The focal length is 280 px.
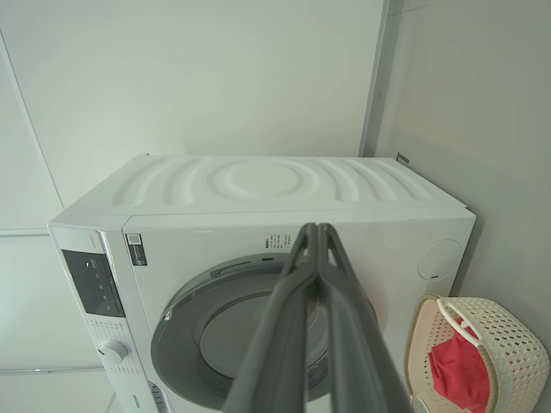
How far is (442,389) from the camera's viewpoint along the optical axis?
435 millimetres

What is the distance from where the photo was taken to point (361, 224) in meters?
0.49

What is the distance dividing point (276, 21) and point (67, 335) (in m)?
1.44

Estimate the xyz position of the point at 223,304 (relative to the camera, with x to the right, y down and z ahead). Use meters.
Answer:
(-0.100, 0.188, 0.544)

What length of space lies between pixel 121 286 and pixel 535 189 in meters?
0.73

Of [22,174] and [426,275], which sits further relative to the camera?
[22,174]

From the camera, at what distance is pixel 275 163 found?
74.1cm

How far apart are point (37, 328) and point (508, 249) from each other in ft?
5.36

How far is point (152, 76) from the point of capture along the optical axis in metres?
0.91

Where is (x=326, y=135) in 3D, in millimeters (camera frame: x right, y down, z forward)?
(177, -249, 986)

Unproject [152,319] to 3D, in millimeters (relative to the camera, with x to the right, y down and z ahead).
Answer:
(-237, 219, 557)

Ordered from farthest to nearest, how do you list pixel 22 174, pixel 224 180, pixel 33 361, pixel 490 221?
pixel 33 361, pixel 22 174, pixel 224 180, pixel 490 221

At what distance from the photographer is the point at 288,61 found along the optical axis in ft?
2.94

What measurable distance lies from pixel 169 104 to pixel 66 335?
1.05 meters

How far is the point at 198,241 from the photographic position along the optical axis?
1.652ft

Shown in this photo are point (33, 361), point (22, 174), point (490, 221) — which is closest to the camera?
point (490, 221)

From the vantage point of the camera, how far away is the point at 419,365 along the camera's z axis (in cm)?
54.6

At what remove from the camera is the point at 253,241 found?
1.651 feet

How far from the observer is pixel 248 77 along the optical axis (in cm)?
91.4

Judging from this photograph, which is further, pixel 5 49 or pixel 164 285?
pixel 5 49

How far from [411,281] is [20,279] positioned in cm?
134.8

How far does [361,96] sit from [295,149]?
28.0 cm

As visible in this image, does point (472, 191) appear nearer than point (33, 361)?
Yes
